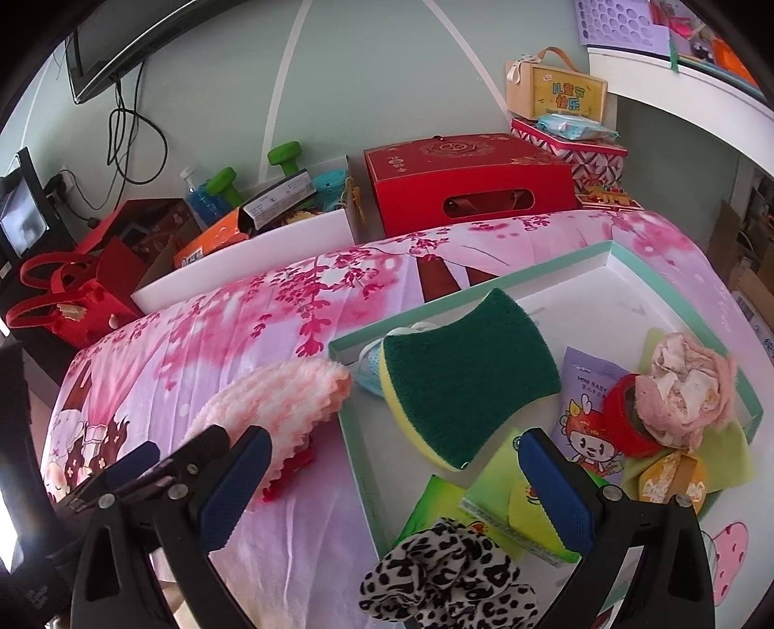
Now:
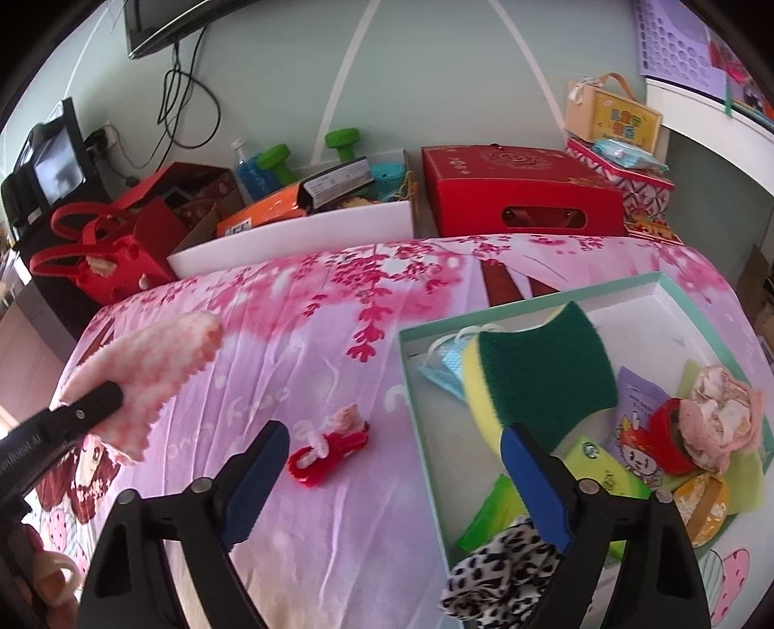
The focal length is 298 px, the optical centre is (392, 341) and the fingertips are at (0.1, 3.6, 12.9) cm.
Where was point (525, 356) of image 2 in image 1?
[442, 354]
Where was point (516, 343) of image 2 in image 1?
[429, 342]
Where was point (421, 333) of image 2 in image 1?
[353, 341]
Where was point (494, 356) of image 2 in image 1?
[399, 360]
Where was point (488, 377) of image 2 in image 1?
[395, 382]
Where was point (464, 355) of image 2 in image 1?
[379, 361]
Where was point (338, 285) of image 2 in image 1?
[281, 302]
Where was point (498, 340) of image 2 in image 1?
[405, 343]
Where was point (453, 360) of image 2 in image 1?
[376, 365]
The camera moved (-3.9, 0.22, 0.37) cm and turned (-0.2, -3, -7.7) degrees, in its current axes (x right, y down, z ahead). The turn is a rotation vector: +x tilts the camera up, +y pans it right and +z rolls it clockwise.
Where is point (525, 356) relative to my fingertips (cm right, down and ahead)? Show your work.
Same point in image 1: (442, 354)
Lens distortion: too large to triangulate
Depth ≈ 14.1 cm
Right of the camera ≈ 6.8 cm
Down from the camera ≈ 0.8 cm
From the fingertips = (right, down, depth) - fingertips = (6.8, 0.8, 14.1) - (0.1, 3.6, 12.9) = (6.7, -2.8, 1.2) cm
Would the fingertips close on that exact spot? no
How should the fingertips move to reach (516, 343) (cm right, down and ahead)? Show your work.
Same point in image 1: (429, 342)
Lens distortion: too large to triangulate
Depth ≈ 14.4 cm
Right of the camera ≈ 6.4 cm
Down from the camera ≈ 0.1 cm
From the fingertips = (right, down, depth) - fingertips = (6.4, 0.1, 14.4) - (0.1, 3.6, 12.9) = (6.3, -3.5, 1.5) cm
Would the fingertips close on that exact spot? no
